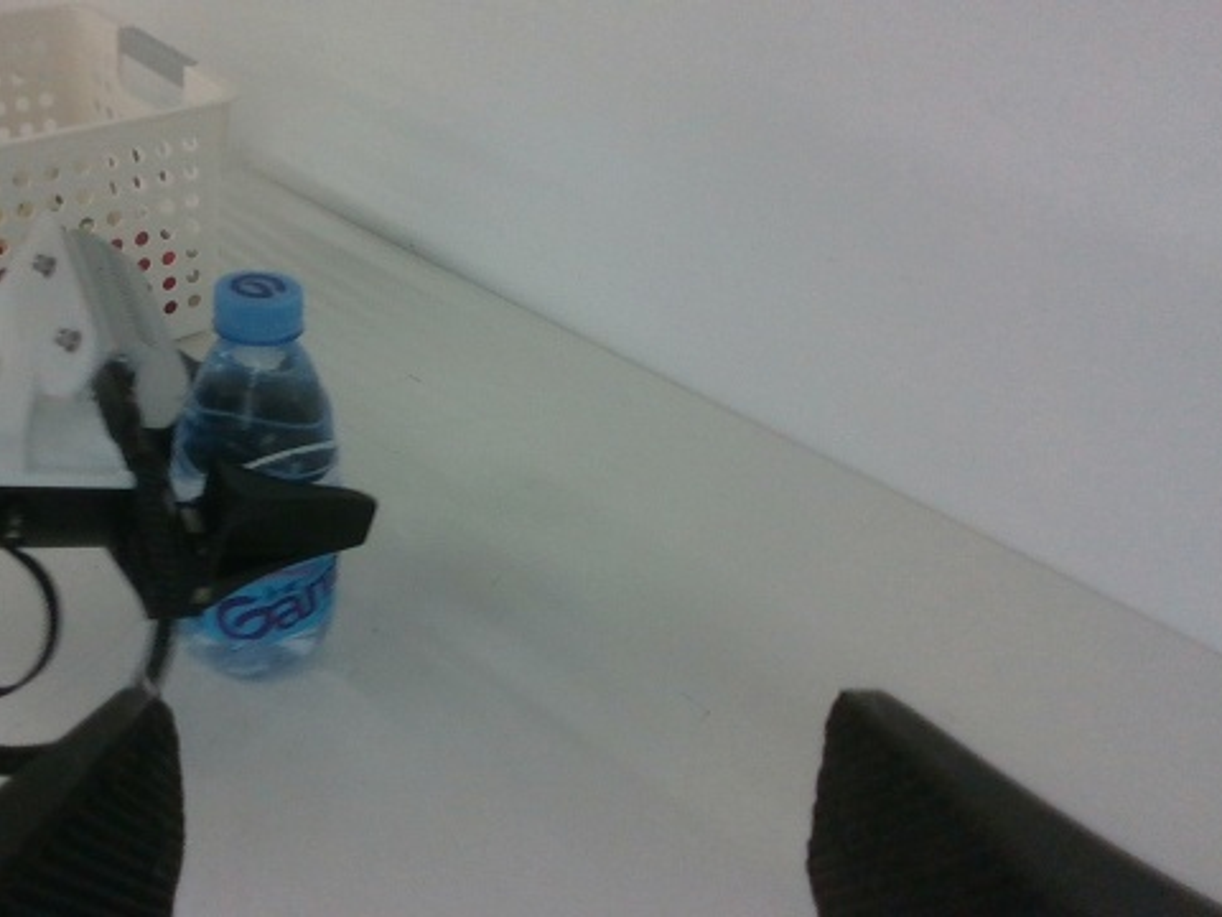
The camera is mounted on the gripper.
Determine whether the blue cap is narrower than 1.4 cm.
No.

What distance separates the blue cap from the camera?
39.4 cm.

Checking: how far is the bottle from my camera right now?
40.5 cm.

